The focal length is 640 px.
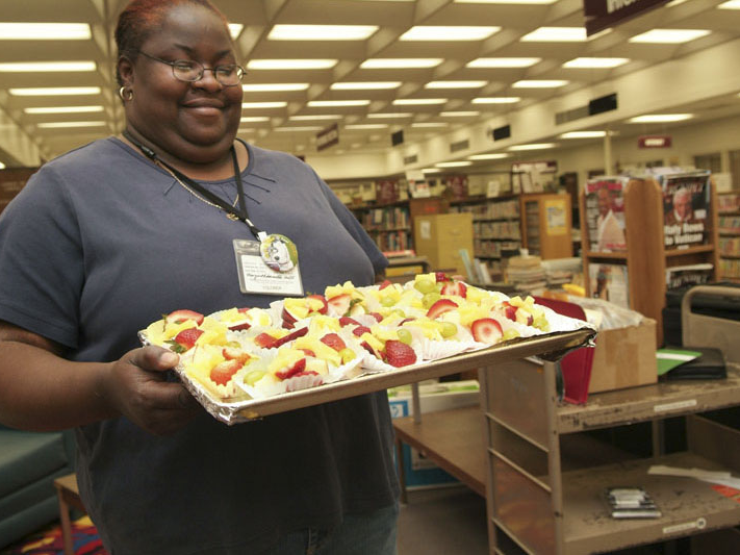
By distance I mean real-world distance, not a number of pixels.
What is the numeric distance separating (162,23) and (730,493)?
2372 mm

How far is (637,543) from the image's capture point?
6.99 feet

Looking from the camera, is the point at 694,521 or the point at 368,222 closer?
the point at 694,521

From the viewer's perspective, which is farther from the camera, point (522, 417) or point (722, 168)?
point (722, 168)

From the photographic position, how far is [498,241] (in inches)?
476

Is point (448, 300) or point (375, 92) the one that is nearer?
point (448, 300)

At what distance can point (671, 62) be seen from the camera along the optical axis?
10.7 metres

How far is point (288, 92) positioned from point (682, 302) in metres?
9.28

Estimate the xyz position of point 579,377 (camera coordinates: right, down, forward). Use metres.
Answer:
(0.71, 0.34, 2.18)

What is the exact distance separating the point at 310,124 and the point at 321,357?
13984 mm

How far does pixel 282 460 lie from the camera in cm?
106

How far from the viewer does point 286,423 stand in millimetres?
1070

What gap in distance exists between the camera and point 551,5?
289 inches

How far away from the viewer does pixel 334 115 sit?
13.5 m

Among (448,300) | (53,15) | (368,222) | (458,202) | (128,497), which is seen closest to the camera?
(128,497)

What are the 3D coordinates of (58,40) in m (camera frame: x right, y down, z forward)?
(-3.46, -2.64, 7.02)

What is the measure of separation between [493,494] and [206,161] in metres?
1.97

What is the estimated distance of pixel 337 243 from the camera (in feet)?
4.16

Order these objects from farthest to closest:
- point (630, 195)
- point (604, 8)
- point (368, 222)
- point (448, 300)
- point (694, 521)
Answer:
point (368, 222)
point (604, 8)
point (630, 195)
point (694, 521)
point (448, 300)

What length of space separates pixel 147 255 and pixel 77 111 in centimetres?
1166

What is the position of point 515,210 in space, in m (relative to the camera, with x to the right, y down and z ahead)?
(2.52, -1.15, 11.11)

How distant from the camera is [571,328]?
3.71 feet

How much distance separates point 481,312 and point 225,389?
54cm
